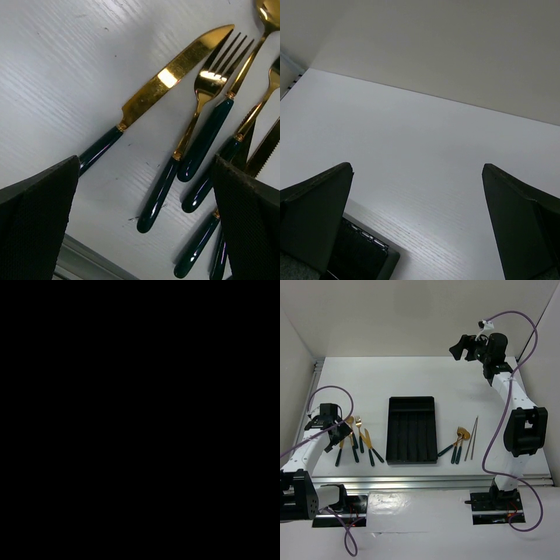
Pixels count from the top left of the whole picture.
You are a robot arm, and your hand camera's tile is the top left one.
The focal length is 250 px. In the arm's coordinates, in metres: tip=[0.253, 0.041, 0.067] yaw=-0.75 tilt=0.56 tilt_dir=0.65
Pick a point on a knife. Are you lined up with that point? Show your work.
Knife: at (166, 82)
Spot straight below the gripper: (140, 129)
Error right in the picture: about 0.021 m
Error up in the picture: about 0.037 m
Picture right, in the arm's axes = (cos(yaw), sin(yaw)) = (cos(-0.75), sin(-0.75)) = (0.732, -0.682)
Picture up, in the arm's axes = (-sin(yaw), cos(yaw)) = (0.682, 0.732)
Move = error right * picture right + error up * picture up = 0.021 * (0.732, -0.682) + 0.037 * (0.682, 0.732) = (0.041, 0.013) m
Goal = tip + move = (0.253, 0.041) + (0.041, 0.013) = (0.294, 0.054) m
Length of the move = sqrt(0.041^2 + 0.013^2) = 0.043 m
Lined up (within 0.02 m)? 0.043 >= 0.02, so no
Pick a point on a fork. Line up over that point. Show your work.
Fork: at (210, 84)
Spot straight below the gripper: (140, 129)
Error right in the picture: about 0.055 m
Error up in the picture: about 0.036 m
Picture right, in the arm's axes = (cos(yaw), sin(yaw)) = (cos(-0.75), sin(-0.75)) = (0.732, -0.682)
Picture up, in the arm's axes = (-sin(yaw), cos(yaw)) = (0.682, 0.732)
Move = error right * picture right + error up * picture up = 0.055 * (0.732, -0.682) + 0.036 * (0.682, 0.732) = (0.065, -0.011) m
Goal = tip + move = (0.253, 0.041) + (0.065, -0.011) = (0.318, 0.030) m
Length of the move = sqrt(0.065^2 + (-0.011)^2) = 0.066 m
Lined up before moving (within 0.02 m)? 0.066 >= 0.02, so no
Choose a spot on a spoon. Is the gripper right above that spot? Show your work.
Spoon: at (279, 0)
Spot straight below the gripper: (140, 129)
Error right in the picture: about 0.099 m
Error up in the picture: about 0.095 m
Picture right, in the arm's axes = (cos(yaw), sin(yaw)) = (cos(-0.75), sin(-0.75)) = (0.732, -0.682)
Picture up, in the arm's axes = (-sin(yaw), cos(yaw)) = (0.682, 0.732)
Move = error right * picture right + error up * picture up = 0.099 * (0.732, -0.682) + 0.095 * (0.682, 0.732) = (0.137, 0.002) m
Goal = tip + move = (0.253, 0.041) + (0.137, 0.002) = (0.390, 0.043) m
Length of the move = sqrt(0.137^2 + 0.002^2) = 0.137 m
Lined up (within 0.02 m)? 0.137 >= 0.02, so no
